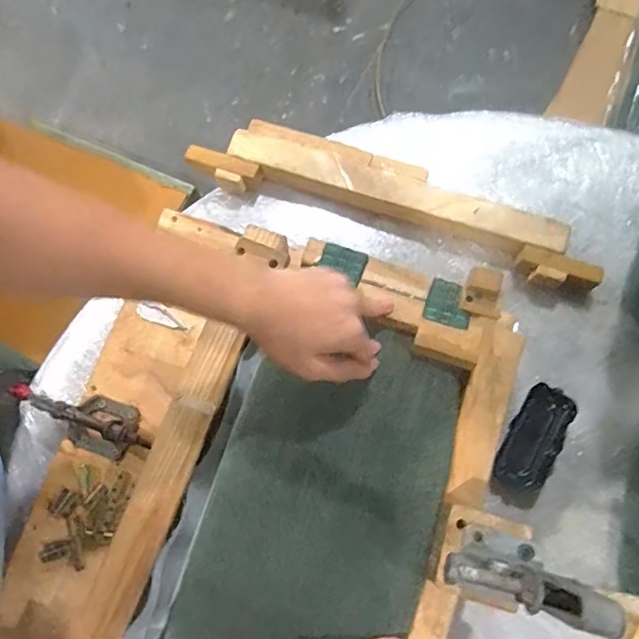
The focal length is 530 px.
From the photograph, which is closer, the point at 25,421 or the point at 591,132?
the point at 25,421

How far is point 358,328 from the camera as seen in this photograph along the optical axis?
44.5 cm

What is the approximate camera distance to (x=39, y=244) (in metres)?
0.349

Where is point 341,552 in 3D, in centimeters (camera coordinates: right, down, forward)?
(2.0, 21.2, 48.4)

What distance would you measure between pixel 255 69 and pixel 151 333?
1314 millimetres

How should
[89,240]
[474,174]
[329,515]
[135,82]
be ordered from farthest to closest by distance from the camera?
[135,82]
[474,174]
[329,515]
[89,240]

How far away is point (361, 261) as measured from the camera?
57.4 cm

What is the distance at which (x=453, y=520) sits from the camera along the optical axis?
1.484 ft

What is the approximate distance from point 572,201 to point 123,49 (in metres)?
1.522

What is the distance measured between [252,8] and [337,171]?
1.387 metres

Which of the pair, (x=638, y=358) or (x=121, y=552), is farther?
(x=638, y=358)

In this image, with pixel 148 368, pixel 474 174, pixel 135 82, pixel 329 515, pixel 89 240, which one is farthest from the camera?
pixel 135 82

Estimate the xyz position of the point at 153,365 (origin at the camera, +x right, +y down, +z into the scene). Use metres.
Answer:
(-0.185, 0.052, 0.593)

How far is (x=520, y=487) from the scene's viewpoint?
56.6 cm

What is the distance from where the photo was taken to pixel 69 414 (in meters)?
0.547

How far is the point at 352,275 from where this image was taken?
56.6cm

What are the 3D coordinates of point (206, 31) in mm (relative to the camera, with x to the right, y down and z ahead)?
(-354, -899, 1657)

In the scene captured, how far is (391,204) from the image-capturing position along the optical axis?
24.38 inches

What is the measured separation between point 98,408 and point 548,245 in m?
0.527

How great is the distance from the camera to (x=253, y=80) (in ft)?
5.340

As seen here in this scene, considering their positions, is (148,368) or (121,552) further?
(148,368)

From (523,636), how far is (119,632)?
15.41 inches

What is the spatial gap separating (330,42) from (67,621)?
1.655 metres
